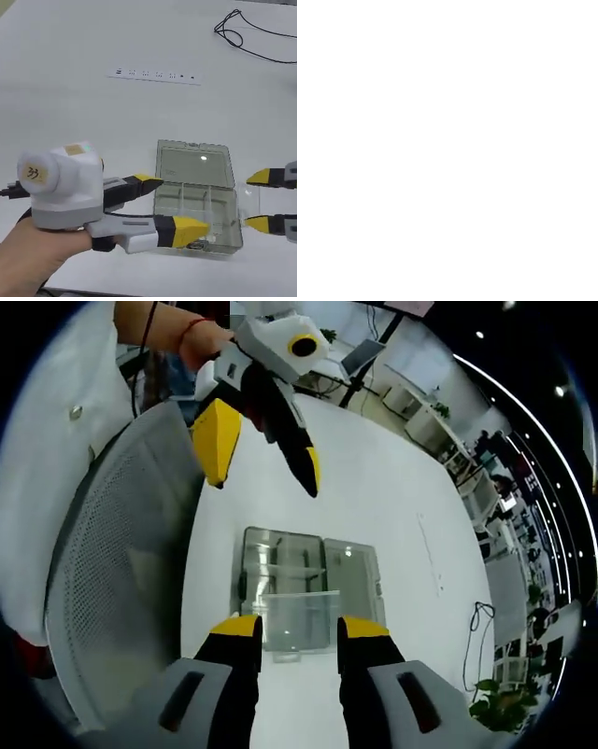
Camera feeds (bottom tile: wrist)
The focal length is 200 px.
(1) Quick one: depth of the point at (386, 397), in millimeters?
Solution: Depth: 3536 mm.
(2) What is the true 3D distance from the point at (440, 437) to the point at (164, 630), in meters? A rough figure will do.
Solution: Straight line: 4.44 m.
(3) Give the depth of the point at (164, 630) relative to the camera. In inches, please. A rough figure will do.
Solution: It's 8 in away.
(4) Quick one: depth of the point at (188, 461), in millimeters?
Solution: The depth is 280 mm.
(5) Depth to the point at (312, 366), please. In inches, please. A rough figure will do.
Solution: Its depth is about 6 in.
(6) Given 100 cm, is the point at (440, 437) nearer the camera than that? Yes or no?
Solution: No
